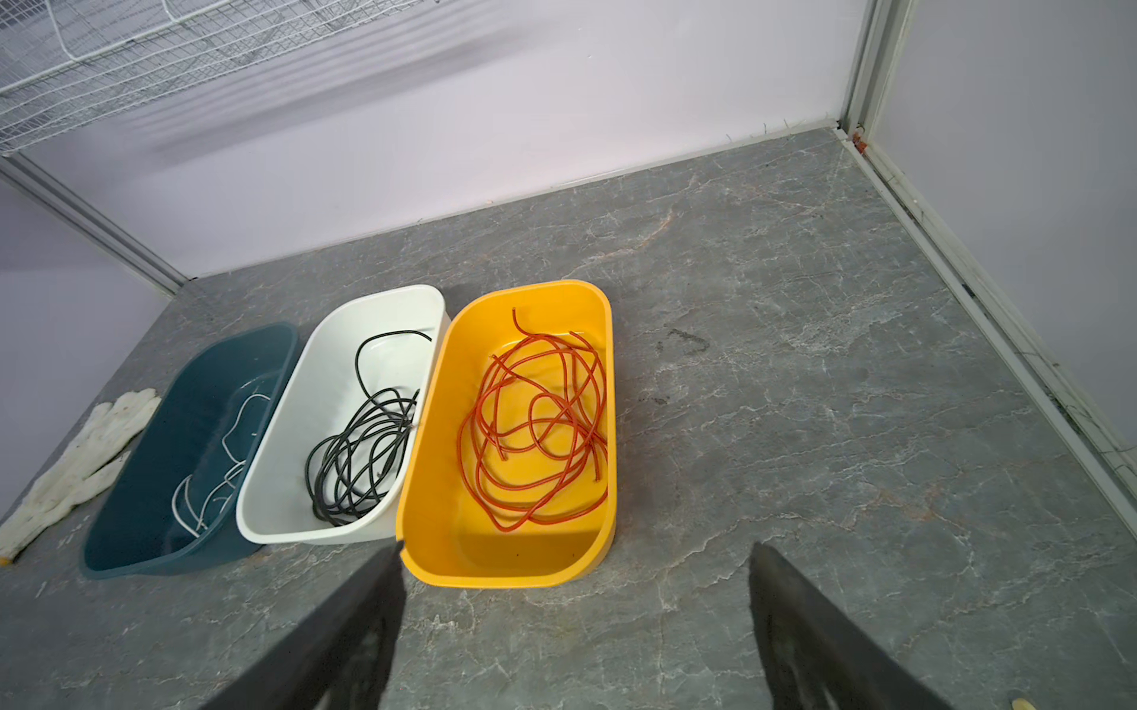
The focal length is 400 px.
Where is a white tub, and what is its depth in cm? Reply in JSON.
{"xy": [321, 397], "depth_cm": 43.1}
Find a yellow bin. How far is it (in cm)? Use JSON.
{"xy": [456, 553], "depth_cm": 31.9}
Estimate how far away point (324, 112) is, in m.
0.56
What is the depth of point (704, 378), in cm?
36.3
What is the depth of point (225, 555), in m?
0.35
